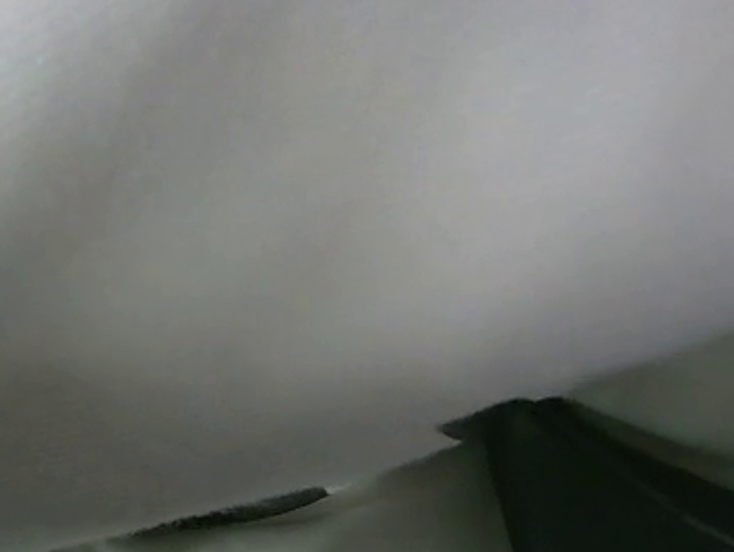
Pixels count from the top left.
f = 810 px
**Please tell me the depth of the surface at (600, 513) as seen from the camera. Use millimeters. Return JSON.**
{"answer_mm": 103}

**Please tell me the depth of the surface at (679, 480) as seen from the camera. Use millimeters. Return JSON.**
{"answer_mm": 100}

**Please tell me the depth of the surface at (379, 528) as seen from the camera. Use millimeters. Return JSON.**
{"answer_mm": 135}

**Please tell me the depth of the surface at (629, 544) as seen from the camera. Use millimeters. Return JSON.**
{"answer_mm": 97}

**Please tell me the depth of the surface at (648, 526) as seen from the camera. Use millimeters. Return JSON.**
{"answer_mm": 94}

